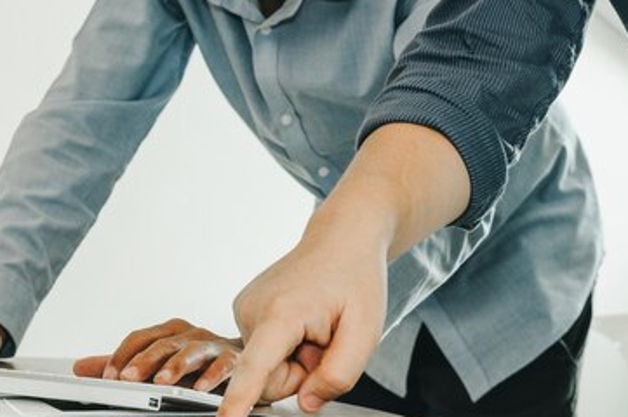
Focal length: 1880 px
What's the camera's distance to the shirt cuff at (x=458, y=134)?
43.6 in
